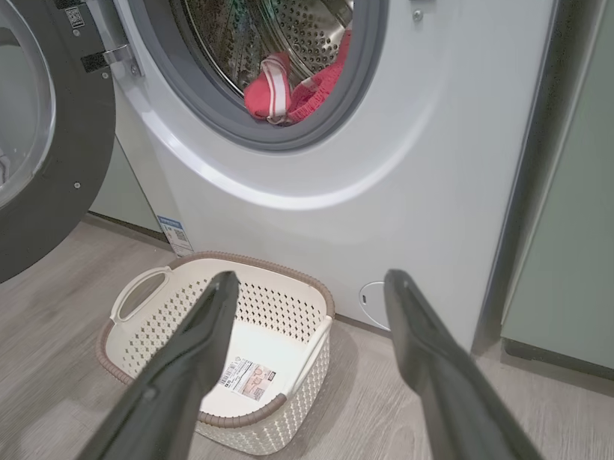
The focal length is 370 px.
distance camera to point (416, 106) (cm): 38.3
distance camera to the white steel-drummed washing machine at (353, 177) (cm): 47.4
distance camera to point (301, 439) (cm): 51.0
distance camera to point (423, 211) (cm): 43.4
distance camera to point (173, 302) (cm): 63.5
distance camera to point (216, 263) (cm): 63.3
